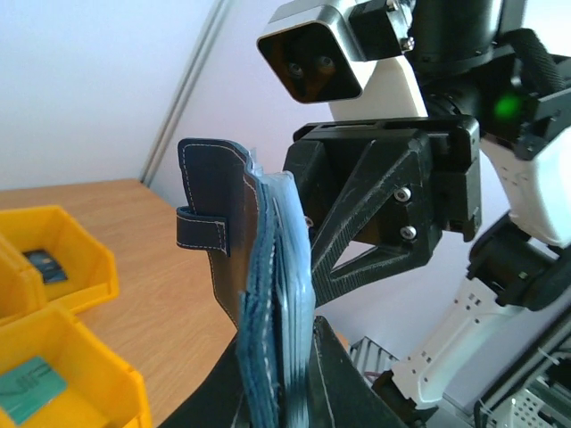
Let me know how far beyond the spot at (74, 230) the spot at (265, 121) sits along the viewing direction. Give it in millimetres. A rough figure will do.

307

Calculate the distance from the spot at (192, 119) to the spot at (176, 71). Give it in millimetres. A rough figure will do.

120

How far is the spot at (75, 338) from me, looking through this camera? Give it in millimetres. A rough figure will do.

400

